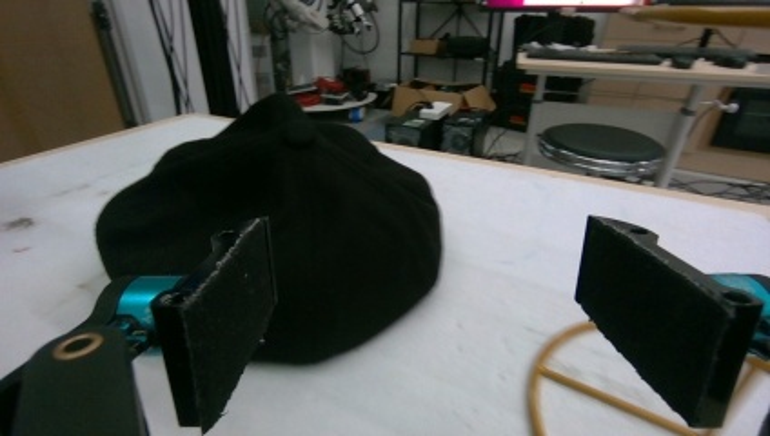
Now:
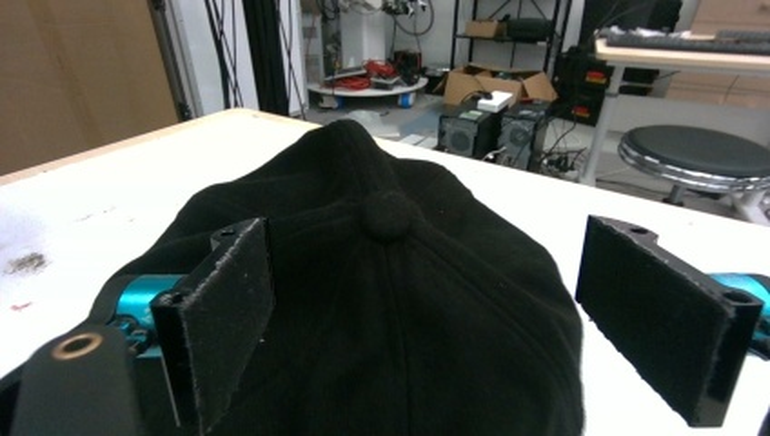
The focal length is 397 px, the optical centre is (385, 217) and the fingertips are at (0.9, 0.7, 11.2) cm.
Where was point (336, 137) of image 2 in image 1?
[272, 103]
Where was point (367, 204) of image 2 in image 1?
[287, 127]
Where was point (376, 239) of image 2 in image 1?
[291, 146]
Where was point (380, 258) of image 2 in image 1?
[294, 158]
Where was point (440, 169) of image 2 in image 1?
[352, 130]
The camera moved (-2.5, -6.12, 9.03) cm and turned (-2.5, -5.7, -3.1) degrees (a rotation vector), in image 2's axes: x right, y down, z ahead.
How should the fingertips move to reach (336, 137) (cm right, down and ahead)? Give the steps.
Match in image 1: (272, 103)
Lens distortion: small
Corrected for the turn = (272, 103) rotated by (2.5, 5.7, 3.1) degrees = (319, 82)
Disparity in y = 82 - 137 = -55 px
Pixels from centre = 82 - 217 = -135 px
Depth = (focal length · move down - pixels from centre · move ahead) / disparity = (397 · (-6.12) - (-135) · 9.03) / (-55) = (-2429.64 - (-1219.05)) / (-55) = -1210.59 / (-55) = 22.0 cm
Right of the camera = (x - centre x) · depth / focal length = (336 - 385) · 22.0 / 397 = -2.7 cm
Down from the camera = (y - centre y) · depth / focal length = (137 - 217) · 22.0 / 397 = -4.4 cm
From the fingertips = (right, down, depth) - fingertips = (-2.7, -4.4, 22.0) - (0.9, 0.7, 11.2) = (-3.6, -5.1, 10.8) cm
Between the fingers? no
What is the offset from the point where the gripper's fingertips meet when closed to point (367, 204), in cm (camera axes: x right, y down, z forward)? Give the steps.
Match in image 1: (287, 127)
Lens distortion: small
Corrected for the turn = (287, 127) rotated by (2.5, 5.7, 3.1) degrees = (333, 106)
Disparity in y = 106 - 204 = -98 px
Pixels from centre = 106 - 217 = -111 px
Depth = (focal length · move down - pixels from centre · move ahead) / disparity = (397 · (-6.12) - (-111) · 9.03) / (-98) = (-2429.64 - (-1002.33)) / (-98) = -1427.31 / (-98) = 14.6 cm
Right of the camera = (x - centre x) · depth / focal length = (367 - 385) · 14.6 / 397 = -0.7 cm
Down from the camera = (y - centre y) · depth / focal length = (204 - 217) · 14.6 / 397 = -0.5 cm
From the fingertips = (right, down, depth) - fingertips = (-0.7, -0.5, 14.6) - (0.9, 0.7, 11.2) = (-1.6, -1.2, 3.4) cm
Between the fingers? no
